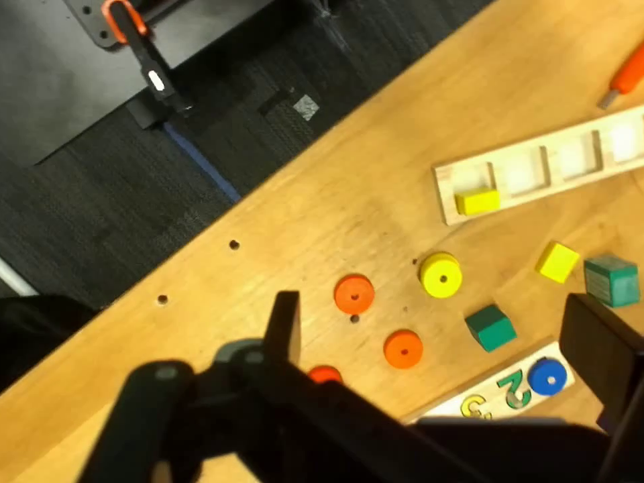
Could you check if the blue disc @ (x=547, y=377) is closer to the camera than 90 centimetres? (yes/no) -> yes
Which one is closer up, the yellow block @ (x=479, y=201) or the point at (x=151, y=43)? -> the yellow block @ (x=479, y=201)
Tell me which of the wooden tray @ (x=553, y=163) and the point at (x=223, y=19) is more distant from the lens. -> the point at (x=223, y=19)
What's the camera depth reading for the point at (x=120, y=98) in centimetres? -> around 51.8 centimetres
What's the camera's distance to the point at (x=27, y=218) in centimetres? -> around 127.4 centimetres
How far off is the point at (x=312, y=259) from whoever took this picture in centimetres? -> around 44.7 centimetres
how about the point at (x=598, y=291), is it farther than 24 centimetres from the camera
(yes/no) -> yes
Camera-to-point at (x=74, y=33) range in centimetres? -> around 49.9 centimetres
